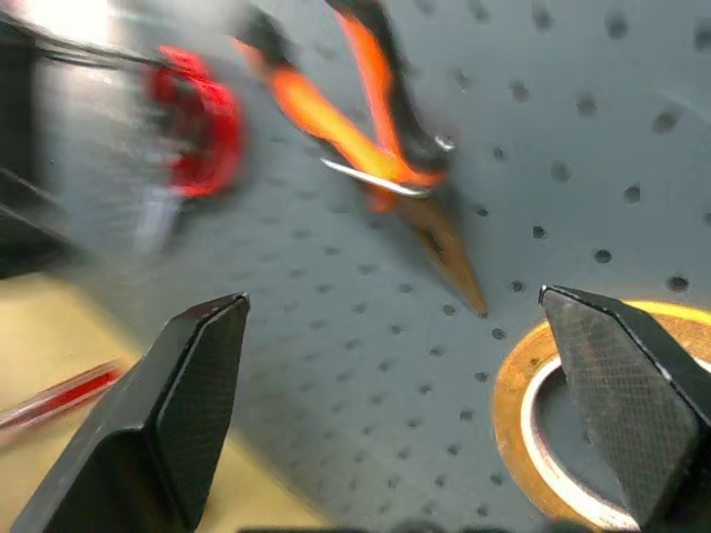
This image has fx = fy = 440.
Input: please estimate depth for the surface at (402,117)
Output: 15.0 cm.
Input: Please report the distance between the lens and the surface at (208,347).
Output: 7.9 cm.
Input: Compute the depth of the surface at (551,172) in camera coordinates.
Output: 15.6 cm.
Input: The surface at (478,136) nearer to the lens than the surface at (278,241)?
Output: Yes.
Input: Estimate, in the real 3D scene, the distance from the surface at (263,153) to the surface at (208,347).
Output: 18.0 cm.
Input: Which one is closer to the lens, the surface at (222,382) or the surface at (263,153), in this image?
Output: The surface at (222,382).
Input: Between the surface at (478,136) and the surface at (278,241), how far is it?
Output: 12.9 cm.
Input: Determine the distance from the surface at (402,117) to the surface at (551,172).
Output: 5.7 cm.
